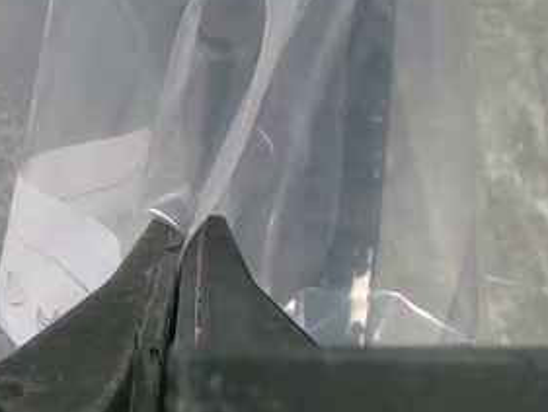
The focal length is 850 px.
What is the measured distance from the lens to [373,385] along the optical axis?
0.035 m

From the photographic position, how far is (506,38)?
555mm

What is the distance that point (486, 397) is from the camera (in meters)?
0.034

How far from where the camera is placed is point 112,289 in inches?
4.15

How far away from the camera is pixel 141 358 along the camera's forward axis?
0.277ft

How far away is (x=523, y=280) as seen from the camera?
486mm

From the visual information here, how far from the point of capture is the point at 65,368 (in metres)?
0.081

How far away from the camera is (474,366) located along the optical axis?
0.114 ft

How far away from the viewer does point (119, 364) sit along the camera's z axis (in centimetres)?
8.2
